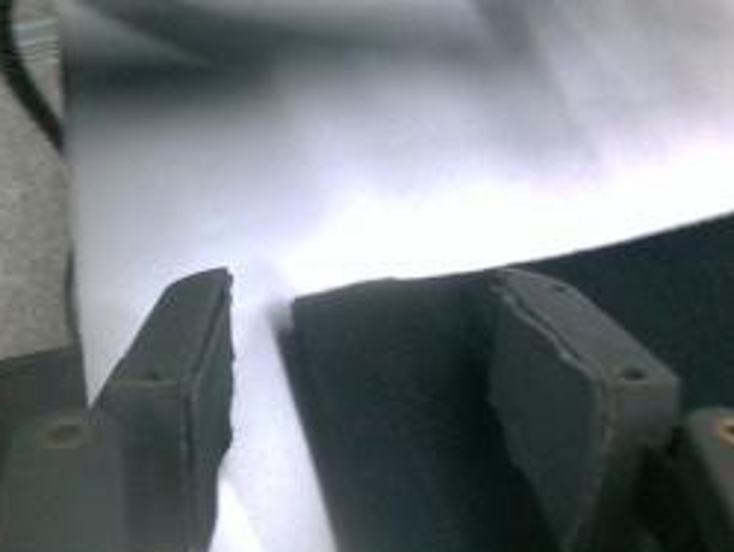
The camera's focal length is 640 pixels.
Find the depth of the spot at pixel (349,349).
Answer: Estimated at 98 mm.
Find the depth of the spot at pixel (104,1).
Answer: Estimated at 150 mm.
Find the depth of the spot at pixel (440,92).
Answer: Estimated at 138 mm.
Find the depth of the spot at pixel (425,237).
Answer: Estimated at 114 mm.
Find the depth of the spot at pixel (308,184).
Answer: Estimated at 121 mm.
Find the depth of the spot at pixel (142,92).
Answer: Estimated at 139 mm.
